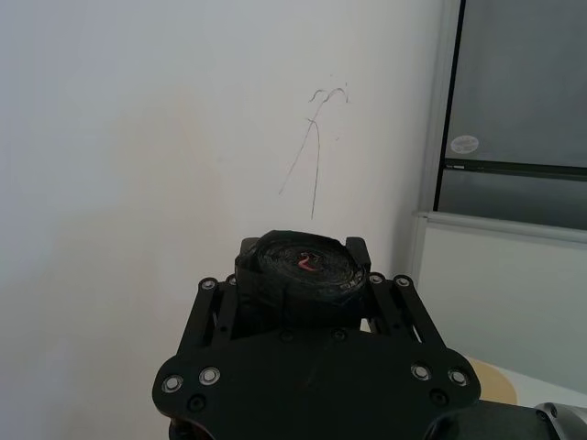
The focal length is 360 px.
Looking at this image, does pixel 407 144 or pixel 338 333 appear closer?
pixel 338 333

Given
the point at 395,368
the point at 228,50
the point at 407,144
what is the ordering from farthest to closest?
the point at 407,144
the point at 228,50
the point at 395,368

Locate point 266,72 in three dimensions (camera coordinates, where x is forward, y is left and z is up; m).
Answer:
(0.317, 0.023, 0.131)

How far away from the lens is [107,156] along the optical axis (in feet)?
0.664

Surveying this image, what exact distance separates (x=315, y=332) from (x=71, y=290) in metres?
0.144

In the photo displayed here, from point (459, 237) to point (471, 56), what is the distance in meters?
0.497

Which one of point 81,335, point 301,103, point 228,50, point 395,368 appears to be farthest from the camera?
point 301,103

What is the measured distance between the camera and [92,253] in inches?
7.99

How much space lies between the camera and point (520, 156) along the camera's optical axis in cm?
95.9

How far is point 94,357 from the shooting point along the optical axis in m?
0.210

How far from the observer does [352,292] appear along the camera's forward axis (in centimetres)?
14.1

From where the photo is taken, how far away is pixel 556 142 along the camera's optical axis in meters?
0.916

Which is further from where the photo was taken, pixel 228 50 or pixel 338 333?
pixel 228 50

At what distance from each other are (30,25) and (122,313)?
0.524 ft

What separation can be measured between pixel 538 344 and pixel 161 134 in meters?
0.998

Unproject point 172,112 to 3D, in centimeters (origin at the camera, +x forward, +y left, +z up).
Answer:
(23.6, 7.9, 7.2)

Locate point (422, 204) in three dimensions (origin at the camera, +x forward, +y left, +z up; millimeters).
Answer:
(1035, -372, 47)

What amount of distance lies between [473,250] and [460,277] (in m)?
0.077

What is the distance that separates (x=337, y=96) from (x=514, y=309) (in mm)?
753

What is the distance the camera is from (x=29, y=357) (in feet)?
0.584

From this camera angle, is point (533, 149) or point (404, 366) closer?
point (404, 366)

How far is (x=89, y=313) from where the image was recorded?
0.205 metres

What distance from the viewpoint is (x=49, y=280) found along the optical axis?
184 mm
